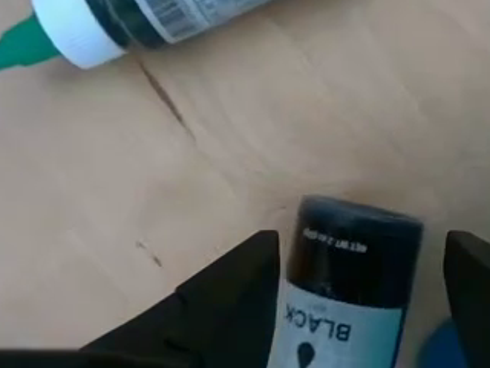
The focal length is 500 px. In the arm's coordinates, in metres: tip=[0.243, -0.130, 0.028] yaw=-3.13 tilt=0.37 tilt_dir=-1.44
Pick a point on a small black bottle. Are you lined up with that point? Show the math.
Small black bottle: pixel (342, 324)
Where the gripper would land: (360, 250)
Error right in the image ≈ -0.004 m
Error up in the image ≈ -0.018 m
Image right, in the arm's axes = (cos(yaw), sin(yaw)) = (cos(-3.13), sin(-3.13)) = (-1.000, -0.012)
Image up, in the arm's axes = (-sin(yaw), cos(yaw)) = (0.012, -1.000)
Move = error right * image right + error up * image up = -0.004 * (-1.000, -0.012) + (-0.018) * (0.012, -1.000) = (0.004, 0.018) m
New position = tip + move = (0.243, -0.130) + (0.004, 0.018) = (0.247, -0.112) m
Length of the move = sqrt(0.004^2 + 0.018^2) = 0.018 m
Lined up (within 0.02 m)? 0.018 < 0.02, so yes
